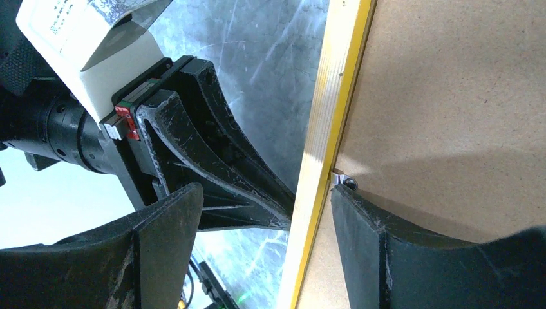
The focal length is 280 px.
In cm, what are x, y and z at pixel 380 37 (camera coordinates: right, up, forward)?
(3.9, 4.4, 10.6)

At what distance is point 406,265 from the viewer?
0.062 m

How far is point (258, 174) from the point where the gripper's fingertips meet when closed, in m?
0.039

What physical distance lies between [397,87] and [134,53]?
0.425 ft

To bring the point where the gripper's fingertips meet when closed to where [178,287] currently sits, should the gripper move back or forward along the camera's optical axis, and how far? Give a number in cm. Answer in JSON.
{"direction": "back", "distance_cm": 3.6}

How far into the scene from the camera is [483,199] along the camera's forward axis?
0.095 meters

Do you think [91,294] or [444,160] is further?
[444,160]

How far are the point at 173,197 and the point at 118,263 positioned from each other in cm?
4.7

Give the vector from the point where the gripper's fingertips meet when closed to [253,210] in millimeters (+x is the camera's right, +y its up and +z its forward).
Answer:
(-11, -19, 38)

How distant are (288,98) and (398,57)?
3.36 inches

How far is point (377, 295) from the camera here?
80 mm

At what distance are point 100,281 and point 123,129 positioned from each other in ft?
0.303

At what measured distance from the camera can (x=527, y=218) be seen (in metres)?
0.087

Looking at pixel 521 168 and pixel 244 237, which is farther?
pixel 244 237

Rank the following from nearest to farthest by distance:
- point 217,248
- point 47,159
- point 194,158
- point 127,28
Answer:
point 127,28 → point 194,158 → point 47,159 → point 217,248

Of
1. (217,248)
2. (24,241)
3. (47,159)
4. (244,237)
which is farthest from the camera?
(24,241)

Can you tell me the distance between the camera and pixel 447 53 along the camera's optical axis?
0.089 meters

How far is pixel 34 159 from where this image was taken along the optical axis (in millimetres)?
203

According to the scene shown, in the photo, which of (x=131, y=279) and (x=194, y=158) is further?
(x=194, y=158)

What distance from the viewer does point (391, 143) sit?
0.381 feet

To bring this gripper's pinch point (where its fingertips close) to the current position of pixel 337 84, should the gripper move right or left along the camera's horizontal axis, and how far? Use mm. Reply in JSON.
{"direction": "right", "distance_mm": 31}

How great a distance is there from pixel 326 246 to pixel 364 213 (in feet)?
0.288

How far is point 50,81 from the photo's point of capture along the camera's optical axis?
17.9 cm

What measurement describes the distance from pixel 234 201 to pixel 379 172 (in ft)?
0.322

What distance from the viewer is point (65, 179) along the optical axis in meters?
0.472

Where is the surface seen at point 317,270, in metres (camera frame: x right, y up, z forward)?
(0.027, -0.080, 0.191)

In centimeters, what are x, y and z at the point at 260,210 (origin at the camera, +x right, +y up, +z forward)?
(-1.2, -3.8, 18.6)
